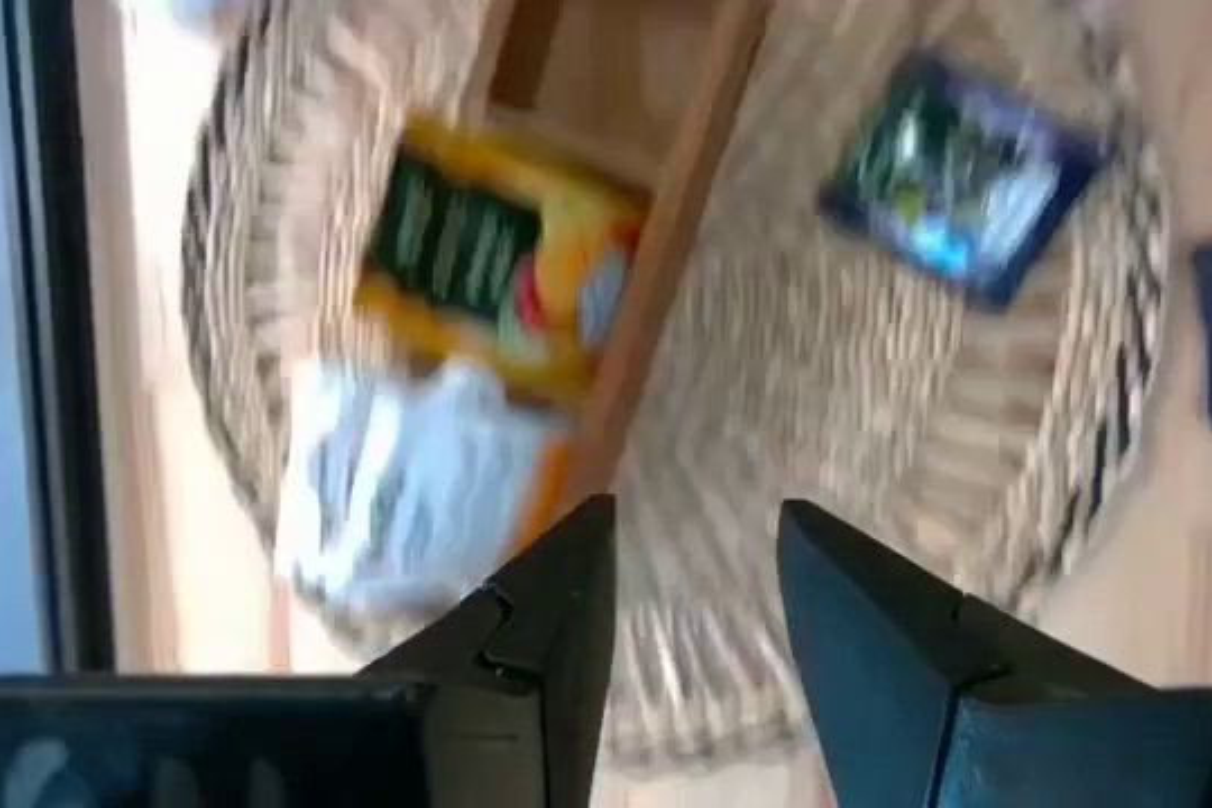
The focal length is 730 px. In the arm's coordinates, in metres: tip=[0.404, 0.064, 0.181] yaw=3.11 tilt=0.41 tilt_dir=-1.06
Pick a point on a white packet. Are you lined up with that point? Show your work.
White packet: pixel (407, 506)
Spot straight below the gripper: (771, 459)
Gap right in the picture ≈ -0.104 m
Gap up in the picture ≈ -0.010 m
Picture right, in the arm's axes = (cos(yaw), sin(yaw)) = (cos(3.11), sin(3.11)) = (-1.000, 0.032)
Picture up, in the arm's axes = (-sin(yaw), cos(yaw)) = (-0.032, -1.000)
Move = gap right × picture right + gap up × picture up = -0.104 × (-1.000, 0.032) + (-0.010) × (-0.032, -1.000) = (0.104, 0.007) m
Target = tip + move = (0.404, 0.064) + (0.104, 0.007) = (0.508, 0.071) m
Length of the move = √(0.104² + 0.007²) = 0.104 m
Lined up (within 0.02 m)? 0.104 ≥ 0.02, so no
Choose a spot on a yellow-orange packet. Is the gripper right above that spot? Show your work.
Yellow-orange packet: pixel (492, 248)
Spot straight below the gripper: (771, 459)
Gap right in the picture ≈ -0.085 m
Gap up in the picture ≈ 0.070 m
Picture right, in the arm's axes = (cos(yaw), sin(yaw)) = (cos(3.11), sin(3.11)) = (-1.000, 0.032)
Picture up, in the arm's axes = (-sin(yaw), cos(yaw)) = (-0.032, -1.000)
Move = gap right × picture right + gap up × picture up = -0.085 × (-1.000, 0.032) + 0.070 × (-0.032, -1.000) = (0.083, -0.073) m
Target = tip + move = (0.404, 0.064) + (0.083, -0.073) = (0.487, -0.009) m
Length of the move = √(0.083² + (-0.073)²) = 0.111 m
Lined up (within 0.02 m)? 0.111 ≥ 0.02, so no
